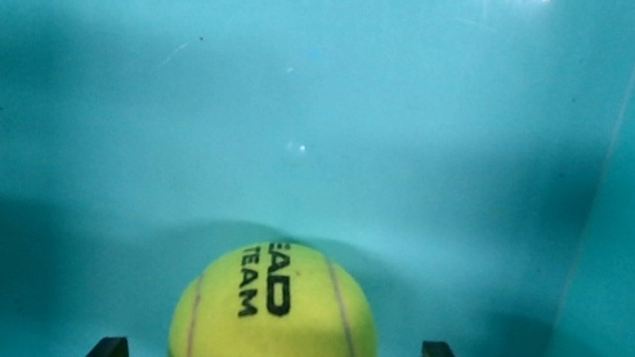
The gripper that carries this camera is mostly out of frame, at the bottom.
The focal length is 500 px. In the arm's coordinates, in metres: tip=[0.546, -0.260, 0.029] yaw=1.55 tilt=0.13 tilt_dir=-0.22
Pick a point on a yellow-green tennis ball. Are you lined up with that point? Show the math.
Yellow-green tennis ball: pixel (273, 339)
Going straight down, the gripper lands at: (279, 352)
Error right in the image ≈ 0.001 m
Error up in the image ≈ 0.022 m
Image right, in the arm's axes = (cos(yaw), sin(yaw)) = (cos(1.55), sin(1.55)) = (0.021, 1.000)
Image up, in the arm's axes = (-sin(yaw), cos(yaw)) = (-1.000, 0.021)
Move = error right × image right + error up × image up = 0.001 × (0.021, 1.000) + 0.022 × (-1.000, 0.021) = (-0.022, 0.001) m
Goal = tip + move = (0.546, -0.260) + (-0.022, 0.001) = (0.524, -0.259) m
Length of the move = √((-0.022)² + 0.001²) = 0.022 m
Lined up (within 0.02 m)? 0.022 ≥ 0.02, so no
